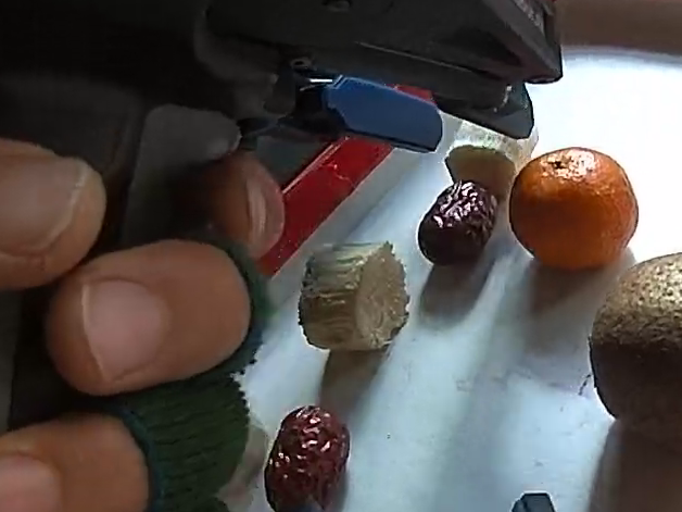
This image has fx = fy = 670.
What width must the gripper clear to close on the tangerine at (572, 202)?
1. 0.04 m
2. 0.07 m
1
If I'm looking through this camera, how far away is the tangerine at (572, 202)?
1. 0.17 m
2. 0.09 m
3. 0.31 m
1
